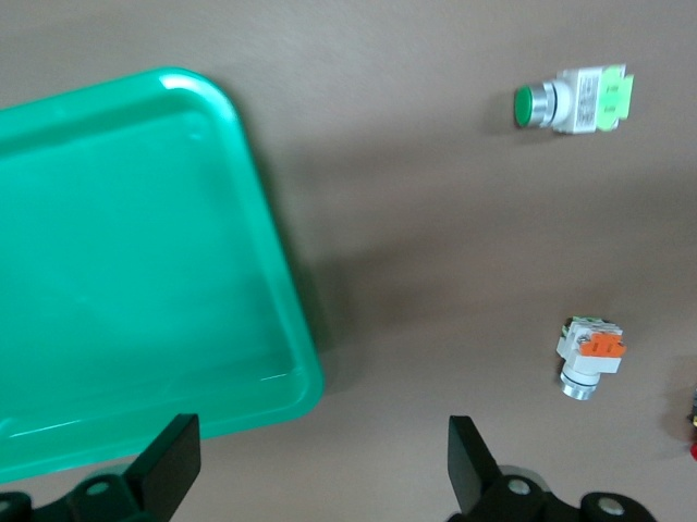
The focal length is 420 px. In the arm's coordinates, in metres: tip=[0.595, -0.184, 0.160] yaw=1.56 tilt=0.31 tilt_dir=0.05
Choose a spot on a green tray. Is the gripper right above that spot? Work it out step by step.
Green tray: at (272, 272)
Spot straight below the gripper: (332, 262)
Gap right in the image ≈ -0.041 m
Gap up in the image ≈ 0.005 m, ignoring height (the point only appears below the landing spot because of the viewpoint)
Image right, in the arm's axes = (cos(yaw), sin(yaw)) = (cos(1.56), sin(1.56)) = (0.011, 1.000)
Image up, in the arm's axes = (-sin(yaw), cos(yaw)) = (-1.000, 0.011)
Move = gap right * image right + gap up * image up = -0.041 * (0.011, 1.000) + 0.005 * (-1.000, 0.011) = (-0.005, -0.041) m
Target = tip + move = (0.595, -0.184) + (-0.005, -0.041) = (0.590, -0.225) m
Distance to move = sqrt((-0.005)^2 + (-0.041)^2) = 0.041 m
Lined up (within 0.02 m)? 0.041 >= 0.02, so no
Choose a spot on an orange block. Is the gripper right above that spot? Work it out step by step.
Orange block: at (588, 352)
Spot straight below the gripper: (332, 262)
Gap right in the image ≈ 0.195 m
Gap up in the image ≈ -0.071 m
Image right, in the arm's axes = (cos(yaw), sin(yaw)) = (cos(1.56), sin(1.56)) = (0.011, 1.000)
Image up, in the arm's axes = (-sin(yaw), cos(yaw)) = (-1.000, 0.011)
Move = gap right * image right + gap up * image up = 0.195 * (0.011, 1.000) + (-0.071) * (-1.000, 0.011) = (0.073, 0.194) m
Target = tip + move = (0.595, -0.184) + (0.073, 0.194) = (0.668, 0.010) m
Distance to move = sqrt(0.073^2 + 0.194^2) = 0.207 m
Lined up (within 0.02 m)? 0.207 >= 0.02, so no
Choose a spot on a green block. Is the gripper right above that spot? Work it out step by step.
Green block: at (571, 100)
Spot straight below the gripper: (332, 262)
Gap right in the image ≈ 0.152 m
Gap up in the image ≈ 0.112 m
Image right, in the arm's axes = (cos(yaw), sin(yaw)) = (cos(1.56), sin(1.56)) = (0.011, 1.000)
Image up, in the arm's axes = (-sin(yaw), cos(yaw)) = (-1.000, 0.011)
Move = gap right * image right + gap up * image up = 0.152 * (0.011, 1.000) + 0.112 * (-1.000, 0.011) = (-0.110, 0.153) m
Target = tip + move = (0.595, -0.184) + (-0.110, 0.153) = (0.485, -0.031) m
Distance to move = sqrt((-0.110)^2 + 0.153^2) = 0.188 m
Lined up (within 0.02 m)? 0.188 >= 0.02, so no
